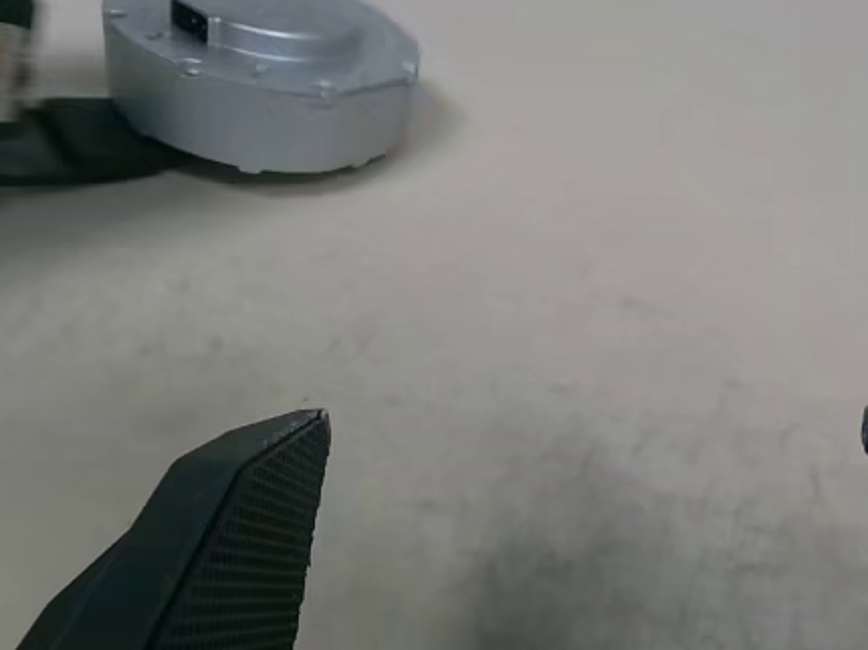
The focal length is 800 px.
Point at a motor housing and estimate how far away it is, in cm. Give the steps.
Position in the image: (263, 65)
Edge pixels: (106, 51), (414, 90)
Span in the image = sqrt((414 - 106)**2 + (90 - 51)**2) = 310 px
Physical span ~ 8.5 cm
Depth = focal length * physical span / span in the image = 800 * 8.5 / 310 = 21.9 cm
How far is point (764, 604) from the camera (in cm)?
14.7
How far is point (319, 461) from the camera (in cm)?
10.0
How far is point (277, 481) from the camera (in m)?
0.085
